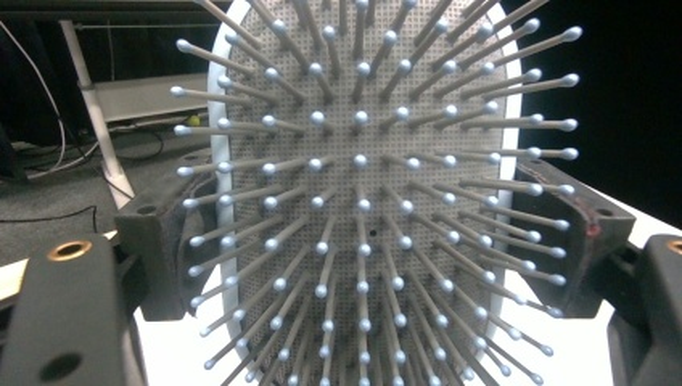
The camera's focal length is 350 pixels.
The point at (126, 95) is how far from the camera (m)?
1.384m

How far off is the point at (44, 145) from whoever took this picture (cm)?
152.0cm

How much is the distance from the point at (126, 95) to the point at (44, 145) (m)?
0.500m

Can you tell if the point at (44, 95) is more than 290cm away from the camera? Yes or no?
no

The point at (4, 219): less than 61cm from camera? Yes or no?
no

